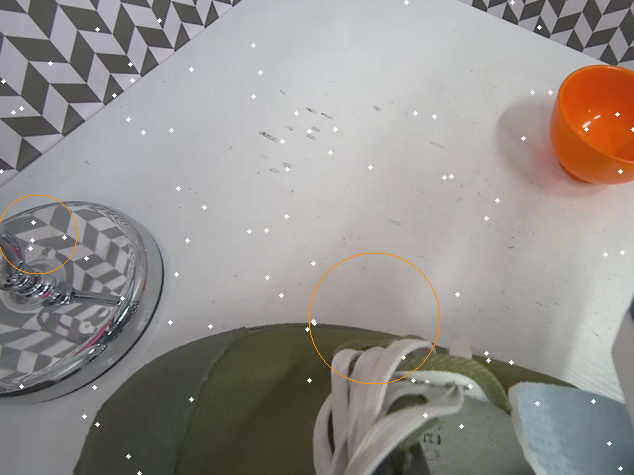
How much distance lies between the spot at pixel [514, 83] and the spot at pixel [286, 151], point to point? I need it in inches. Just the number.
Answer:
10.6
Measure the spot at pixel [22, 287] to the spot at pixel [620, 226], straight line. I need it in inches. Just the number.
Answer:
19.2
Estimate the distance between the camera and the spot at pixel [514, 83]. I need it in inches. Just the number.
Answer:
13.6
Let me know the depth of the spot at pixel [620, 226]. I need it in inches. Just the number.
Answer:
10.0
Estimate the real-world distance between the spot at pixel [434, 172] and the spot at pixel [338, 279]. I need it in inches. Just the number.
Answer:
5.4
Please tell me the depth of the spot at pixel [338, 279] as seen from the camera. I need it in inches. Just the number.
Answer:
10.5
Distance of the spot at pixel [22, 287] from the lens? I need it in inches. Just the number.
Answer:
10.7
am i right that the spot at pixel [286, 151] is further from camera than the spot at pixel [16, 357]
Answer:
yes
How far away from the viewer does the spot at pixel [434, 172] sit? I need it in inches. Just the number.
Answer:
12.0
